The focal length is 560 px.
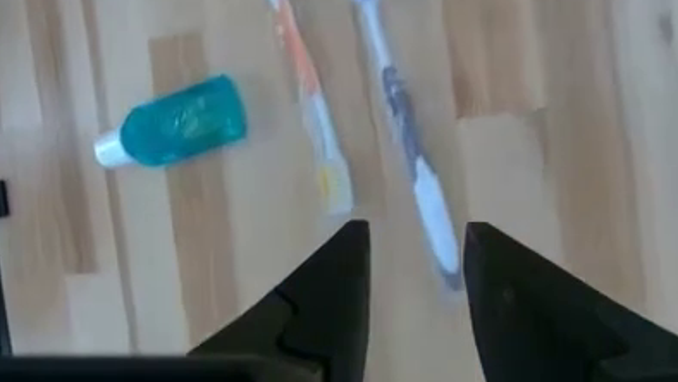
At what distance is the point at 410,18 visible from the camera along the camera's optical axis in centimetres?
28.4

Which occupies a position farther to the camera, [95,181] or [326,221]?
[95,181]

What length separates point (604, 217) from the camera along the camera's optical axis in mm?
267

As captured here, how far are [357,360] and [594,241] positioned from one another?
0.23 metres

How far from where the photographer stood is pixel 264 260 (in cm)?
32.9

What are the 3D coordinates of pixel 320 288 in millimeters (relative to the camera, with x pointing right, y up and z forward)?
(-2, -13, 76)

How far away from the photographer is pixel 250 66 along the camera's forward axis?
0.32 meters

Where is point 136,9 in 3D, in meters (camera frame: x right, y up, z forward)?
(-0.122, 0.110, 0.334)

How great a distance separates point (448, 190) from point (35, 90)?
27.3 centimetres

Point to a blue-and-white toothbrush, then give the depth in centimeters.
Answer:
[400,110], 29.2 centimeters

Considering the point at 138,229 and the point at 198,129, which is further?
the point at 138,229

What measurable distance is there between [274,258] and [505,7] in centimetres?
18.6

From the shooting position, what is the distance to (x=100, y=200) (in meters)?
0.36

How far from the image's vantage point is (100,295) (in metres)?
0.37

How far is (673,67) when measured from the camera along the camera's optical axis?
249 millimetres

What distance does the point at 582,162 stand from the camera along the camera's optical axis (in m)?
0.27

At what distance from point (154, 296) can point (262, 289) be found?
7.5 centimetres

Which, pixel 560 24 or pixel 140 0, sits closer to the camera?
pixel 560 24

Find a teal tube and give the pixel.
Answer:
(172, 124)
